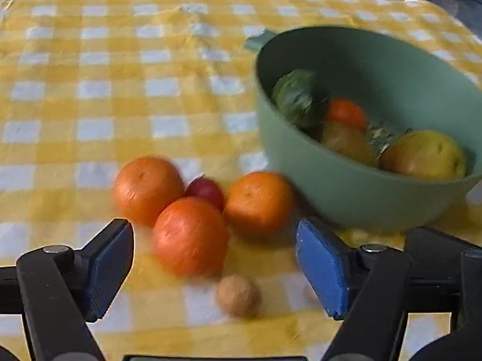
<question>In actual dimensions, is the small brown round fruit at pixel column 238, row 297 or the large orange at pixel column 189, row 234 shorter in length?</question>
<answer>The small brown round fruit.</answer>
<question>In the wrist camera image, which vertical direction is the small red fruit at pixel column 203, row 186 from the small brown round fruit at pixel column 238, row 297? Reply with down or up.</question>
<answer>Up.</answer>
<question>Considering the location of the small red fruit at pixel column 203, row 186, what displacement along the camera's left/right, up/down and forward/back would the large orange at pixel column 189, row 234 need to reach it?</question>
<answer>7 mm to the right, 20 mm up and 49 mm forward.</answer>
